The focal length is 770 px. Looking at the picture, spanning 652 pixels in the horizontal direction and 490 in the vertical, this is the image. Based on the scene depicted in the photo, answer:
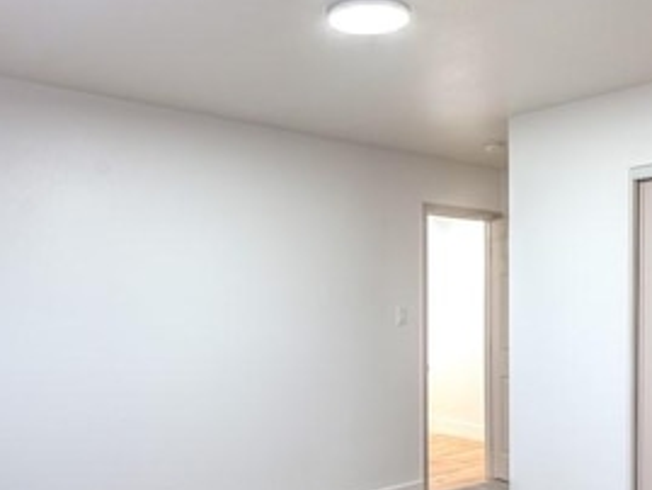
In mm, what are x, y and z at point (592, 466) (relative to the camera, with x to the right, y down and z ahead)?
(1352, 1125, 3748)

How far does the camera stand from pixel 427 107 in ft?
13.4

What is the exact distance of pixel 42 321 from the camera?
3731 millimetres

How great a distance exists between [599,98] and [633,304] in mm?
1042

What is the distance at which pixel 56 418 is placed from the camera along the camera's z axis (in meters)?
3.74

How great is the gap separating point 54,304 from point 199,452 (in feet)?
3.72

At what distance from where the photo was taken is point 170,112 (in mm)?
4241

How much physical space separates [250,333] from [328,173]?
1.14m

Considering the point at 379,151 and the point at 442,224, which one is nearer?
the point at 379,151

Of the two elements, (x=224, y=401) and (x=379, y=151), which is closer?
(x=224, y=401)

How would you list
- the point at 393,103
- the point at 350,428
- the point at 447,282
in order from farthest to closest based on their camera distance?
the point at 447,282 → the point at 350,428 → the point at 393,103

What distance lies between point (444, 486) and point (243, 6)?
406cm

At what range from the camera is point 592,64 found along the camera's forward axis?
3310mm

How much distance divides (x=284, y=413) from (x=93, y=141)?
6.16 feet

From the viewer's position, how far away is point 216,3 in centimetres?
272

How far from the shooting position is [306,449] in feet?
15.3

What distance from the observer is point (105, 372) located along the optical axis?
3.92 m

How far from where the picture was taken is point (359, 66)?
3.39 m

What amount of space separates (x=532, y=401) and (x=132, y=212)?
2333 mm

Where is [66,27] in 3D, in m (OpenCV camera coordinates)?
(-0.96, -0.80, 3.01)

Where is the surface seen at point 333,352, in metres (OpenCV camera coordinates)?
(0.05, 0.69, 4.86)

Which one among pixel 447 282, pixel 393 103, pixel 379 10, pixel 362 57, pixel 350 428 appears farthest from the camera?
pixel 447 282

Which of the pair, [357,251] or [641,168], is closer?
[641,168]
